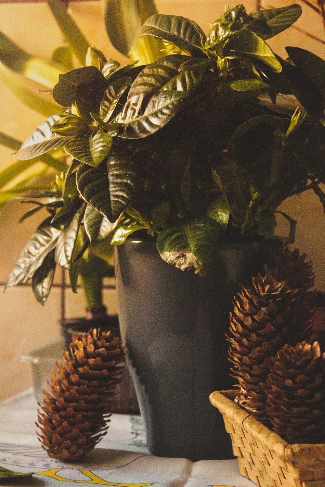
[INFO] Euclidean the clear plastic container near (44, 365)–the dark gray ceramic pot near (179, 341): 9.9 inches
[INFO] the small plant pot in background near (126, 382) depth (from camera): 25.2 inches
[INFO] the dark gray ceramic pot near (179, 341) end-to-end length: 7.0 inches
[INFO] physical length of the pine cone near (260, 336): 4.0 inches
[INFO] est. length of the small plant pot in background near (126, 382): 4.7 inches
